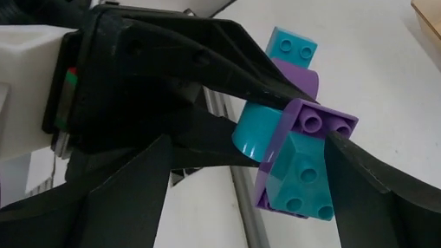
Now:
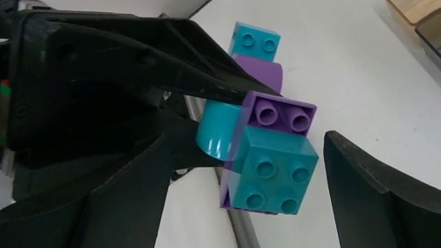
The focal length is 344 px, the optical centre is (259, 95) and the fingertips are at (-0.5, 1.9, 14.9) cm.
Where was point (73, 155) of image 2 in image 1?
[118, 142]
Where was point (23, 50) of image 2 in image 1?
[95, 43]
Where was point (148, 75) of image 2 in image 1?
[201, 75]
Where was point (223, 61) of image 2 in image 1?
[265, 65]
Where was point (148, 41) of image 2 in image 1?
[200, 41]
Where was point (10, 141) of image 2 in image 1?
[70, 126]
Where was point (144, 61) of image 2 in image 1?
[198, 60]
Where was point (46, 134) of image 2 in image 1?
[94, 120]
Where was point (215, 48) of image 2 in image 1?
[259, 53]
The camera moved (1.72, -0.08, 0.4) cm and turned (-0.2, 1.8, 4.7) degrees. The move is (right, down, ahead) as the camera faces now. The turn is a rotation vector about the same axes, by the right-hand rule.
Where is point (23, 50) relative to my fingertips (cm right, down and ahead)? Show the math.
In image 1: (95, 43)
Lens distortion: small
Corrected for the turn = (95, 43) rotated by (0.2, -1.8, -4.7) degrees = (78, 55)
Disparity in x = 78 − 23 = 55 px
Pixels from centre = 78 − 259 = -181 px
Depth = (focal length × move right − pixels from centre × move ahead) ÷ disparity = (344 × 1.72 − (-181) × 0.4) ÷ 55 = (591.68 − (-72.4)) ÷ 55 = 664.08 ÷ 55 = 12.1 cm
Right of the camera = (x − centre x) × depth ÷ focal length = (23 − 259) × 12.1 ÷ 344 = -8.3 cm
Down from the camera = (y − centre y) × depth ÷ focal length = (50 − 95) × 12.1 ÷ 344 = -1.6 cm
Offset = (right, down, depth) − fingertips = (-8.3, -1.6, 12.1) − (-0.5, 1.9, 14.9) = (-7.8, -3.5, -2.8) cm
Would the fingertips close on that exact spot? no
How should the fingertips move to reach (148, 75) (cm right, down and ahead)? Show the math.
In image 1: (201, 75)
Lens distortion: small
Corrected for the turn = (201, 75) rotated by (0.2, -1.8, -4.7) degrees = (188, 79)
Disparity in x = 188 − 148 = 40 px
Pixels from centre = 188 − 259 = -71 px
Depth = (focal length × move right − pixels from centre × move ahead) ÷ disparity = (344 × 1.72 − (-71) × 0.4) ÷ 40 = (591.68 − (-28.4)) ÷ 40 = 620.08 ÷ 40 = 15.5 cm
Right of the camera = (x − centre x) × depth ÷ focal length = (148 − 259) × 15.5 ÷ 344 = -5.0 cm
Down from the camera = (y − centre y) × depth ÷ focal length = (75 − 95) × 15.5 ÷ 344 = -0.9 cm
Offset = (right, down, depth) − fingertips = (-5.0, -0.9, 15.5) − (-0.5, 1.9, 14.9) = (-4.5, -2.8, 0.6) cm
Would the fingertips close on that exact spot? no
